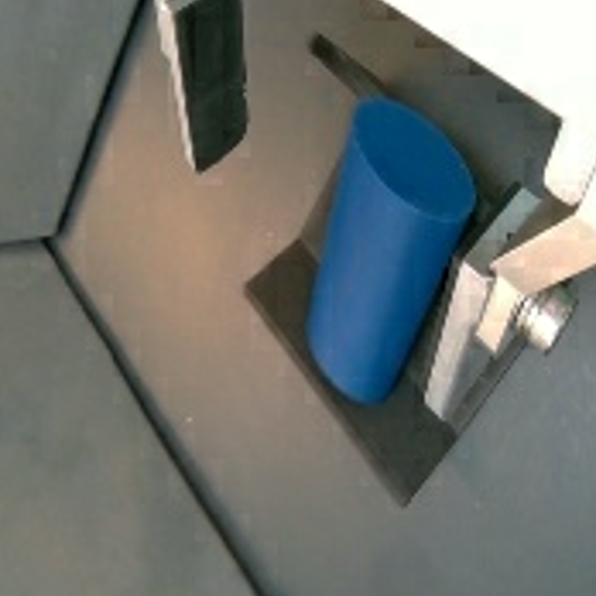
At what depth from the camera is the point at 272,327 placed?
28.2 cm

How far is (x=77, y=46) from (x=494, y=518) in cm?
34.1

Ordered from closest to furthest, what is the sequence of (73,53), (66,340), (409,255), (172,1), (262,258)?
(172,1), (409,255), (262,258), (73,53), (66,340)

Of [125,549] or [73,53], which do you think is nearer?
[125,549]

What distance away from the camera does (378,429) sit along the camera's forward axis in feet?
0.856

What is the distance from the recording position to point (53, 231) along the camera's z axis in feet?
1.365

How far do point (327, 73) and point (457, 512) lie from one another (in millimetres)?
190

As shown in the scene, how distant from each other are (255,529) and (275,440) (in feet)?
0.162

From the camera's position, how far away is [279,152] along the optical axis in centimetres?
31.8

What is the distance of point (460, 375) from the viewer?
12.1 cm

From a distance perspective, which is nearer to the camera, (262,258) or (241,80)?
(241,80)

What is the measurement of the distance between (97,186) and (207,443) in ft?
0.545

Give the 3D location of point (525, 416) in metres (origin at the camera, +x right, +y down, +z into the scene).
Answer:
(0.110, 0.043, 0.254)

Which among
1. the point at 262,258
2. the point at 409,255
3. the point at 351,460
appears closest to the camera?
the point at 409,255

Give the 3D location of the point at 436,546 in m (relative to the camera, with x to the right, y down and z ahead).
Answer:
(0.074, 0.099, 0.278)

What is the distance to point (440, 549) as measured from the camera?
0.277 metres

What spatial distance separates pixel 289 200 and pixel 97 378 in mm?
177

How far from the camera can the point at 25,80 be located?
0.372 metres

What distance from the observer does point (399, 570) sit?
28.9cm

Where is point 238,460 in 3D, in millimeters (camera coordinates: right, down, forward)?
(-39, 80, 343)

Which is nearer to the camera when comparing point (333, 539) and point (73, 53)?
point (333, 539)

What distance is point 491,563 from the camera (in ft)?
0.866

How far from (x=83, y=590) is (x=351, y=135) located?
26.9 cm
